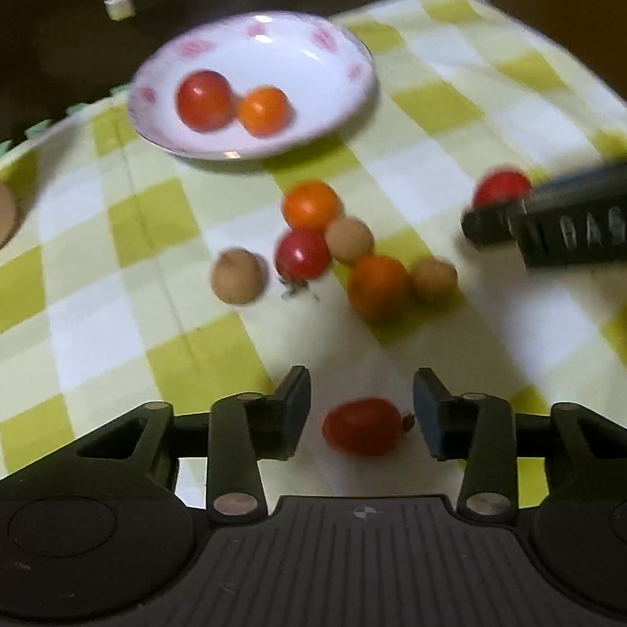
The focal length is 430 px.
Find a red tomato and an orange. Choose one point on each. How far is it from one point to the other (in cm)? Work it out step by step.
Red tomato: at (367, 427), depth ≈ 17.8 cm
Orange: at (380, 282), depth ≈ 20.9 cm
Offset in the image plane ≈ 6.3 cm
Depth offset = 20.9 − 17.8 = 3.1 cm
Distance = √(offset in the image plane² + depth offset²) = √(6.3² + 3.1²) = 7.0 cm
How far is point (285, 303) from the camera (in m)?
0.229
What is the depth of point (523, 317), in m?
0.230
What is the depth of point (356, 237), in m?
0.232
